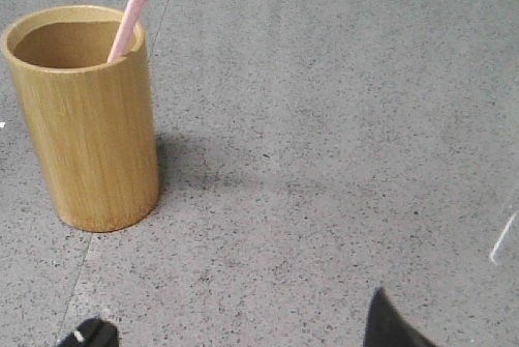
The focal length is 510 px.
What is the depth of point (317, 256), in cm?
35.8
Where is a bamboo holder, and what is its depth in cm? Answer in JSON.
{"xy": [85, 105], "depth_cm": 29.0}
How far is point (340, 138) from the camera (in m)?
0.45
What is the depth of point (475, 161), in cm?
42.9
